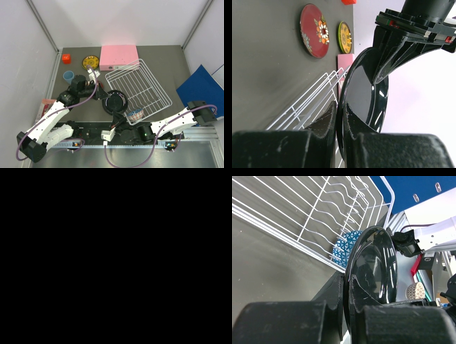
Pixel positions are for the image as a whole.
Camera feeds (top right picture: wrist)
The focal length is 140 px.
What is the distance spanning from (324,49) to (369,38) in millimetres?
431

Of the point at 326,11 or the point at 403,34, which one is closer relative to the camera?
the point at 403,34

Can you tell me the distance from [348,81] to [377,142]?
0.100 m

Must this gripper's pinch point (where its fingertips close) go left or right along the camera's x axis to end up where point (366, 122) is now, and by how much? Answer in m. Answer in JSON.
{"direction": "right", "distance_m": 0.040}

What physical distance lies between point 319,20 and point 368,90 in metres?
0.345

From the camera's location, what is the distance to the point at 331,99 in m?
0.555

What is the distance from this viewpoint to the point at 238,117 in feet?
0.756

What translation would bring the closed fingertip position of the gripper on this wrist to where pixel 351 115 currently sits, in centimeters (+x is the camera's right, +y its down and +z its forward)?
(1.0, 0.2, -4.8)

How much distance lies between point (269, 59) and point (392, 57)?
0.804 feet

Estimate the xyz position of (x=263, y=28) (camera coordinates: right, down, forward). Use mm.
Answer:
(-163, -113, 273)

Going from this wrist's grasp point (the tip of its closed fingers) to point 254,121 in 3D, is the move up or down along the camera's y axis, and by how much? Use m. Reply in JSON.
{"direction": "down", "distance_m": 0.049}

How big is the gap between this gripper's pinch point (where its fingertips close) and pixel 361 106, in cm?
6.0

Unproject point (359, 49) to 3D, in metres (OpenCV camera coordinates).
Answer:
(0.098, -0.218, 0.840)

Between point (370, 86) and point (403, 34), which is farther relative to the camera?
point (370, 86)

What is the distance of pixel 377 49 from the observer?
186 millimetres

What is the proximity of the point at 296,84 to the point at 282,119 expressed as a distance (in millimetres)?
94

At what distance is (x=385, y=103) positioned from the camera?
0.798ft

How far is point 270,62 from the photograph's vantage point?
288 millimetres

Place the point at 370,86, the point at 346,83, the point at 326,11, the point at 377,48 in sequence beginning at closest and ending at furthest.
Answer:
the point at 346,83 < the point at 377,48 < the point at 370,86 < the point at 326,11

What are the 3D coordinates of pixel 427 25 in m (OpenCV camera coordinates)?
(0.096, -0.069, 0.155)

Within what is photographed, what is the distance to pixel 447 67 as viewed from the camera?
687mm

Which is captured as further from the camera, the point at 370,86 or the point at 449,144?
the point at 449,144

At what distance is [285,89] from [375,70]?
0.738ft

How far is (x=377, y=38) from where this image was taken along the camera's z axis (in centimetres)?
19.7

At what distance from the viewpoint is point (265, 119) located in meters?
0.278

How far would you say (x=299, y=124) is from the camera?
368 mm

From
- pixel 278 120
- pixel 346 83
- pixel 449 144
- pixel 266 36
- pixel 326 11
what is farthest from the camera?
pixel 449 144
